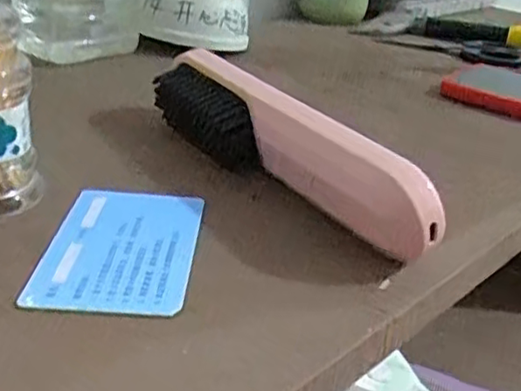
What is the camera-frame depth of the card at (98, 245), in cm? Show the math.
Edge pixels: (19, 294), (186, 293)
True size across the line of sight ≈ 6.5 cm
Size in pixels = √((186 - 19)² + (294 - 293)²) = 167 px
Focal length ≈ 650 px
Distance = focal length × true size / size in pixels = 650 × 6.5 / 167 = 25.3 cm
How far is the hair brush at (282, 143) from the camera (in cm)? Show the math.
Edge pixels: (154, 77), (443, 235)
True size across the line of sight ≈ 15.4 cm
Size in pixels = √((443 - 154)² + (235 - 77)²) = 329 px
Distance = focal length × true size / size in pixels = 650 × 15.4 / 329 = 30.4 cm
